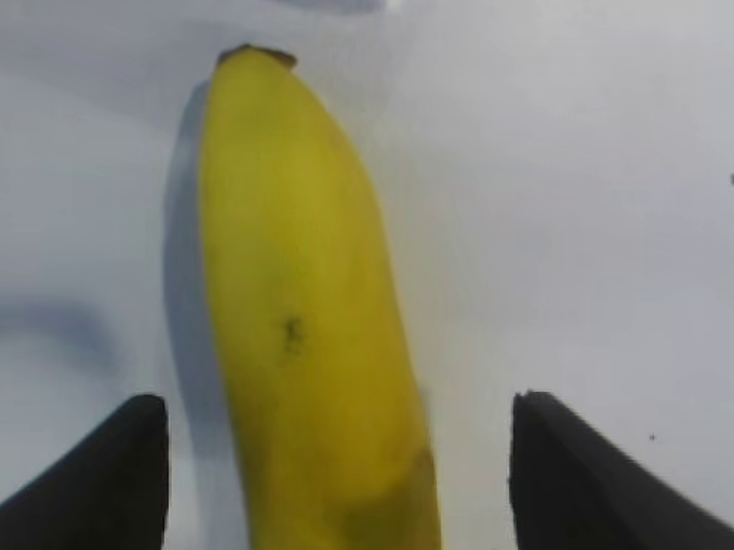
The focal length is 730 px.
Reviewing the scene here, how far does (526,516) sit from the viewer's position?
0.372 ft

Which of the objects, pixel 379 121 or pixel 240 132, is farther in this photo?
pixel 379 121

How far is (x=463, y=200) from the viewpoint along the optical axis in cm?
14.8

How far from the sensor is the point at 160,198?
14.2 centimetres

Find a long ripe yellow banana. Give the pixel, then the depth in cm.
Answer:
(311,365), 11.3 cm

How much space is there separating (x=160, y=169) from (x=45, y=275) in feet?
0.10

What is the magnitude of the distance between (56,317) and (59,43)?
0.05 metres

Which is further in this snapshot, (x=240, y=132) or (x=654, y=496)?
(x=240, y=132)

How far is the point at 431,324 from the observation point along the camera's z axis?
0.496ft

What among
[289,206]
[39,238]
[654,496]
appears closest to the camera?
[654,496]

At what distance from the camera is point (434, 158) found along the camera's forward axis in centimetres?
14.6

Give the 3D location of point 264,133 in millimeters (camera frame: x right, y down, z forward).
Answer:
(-16, -22, 114)

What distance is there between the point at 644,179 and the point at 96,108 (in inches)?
4.33

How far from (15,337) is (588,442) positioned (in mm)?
109

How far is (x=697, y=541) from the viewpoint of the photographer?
7.9 centimetres

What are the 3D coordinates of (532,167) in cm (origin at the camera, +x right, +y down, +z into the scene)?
(3.3, -2.2, 14.9)

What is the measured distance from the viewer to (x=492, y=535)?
0.16 m

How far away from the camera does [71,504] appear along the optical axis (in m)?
0.08
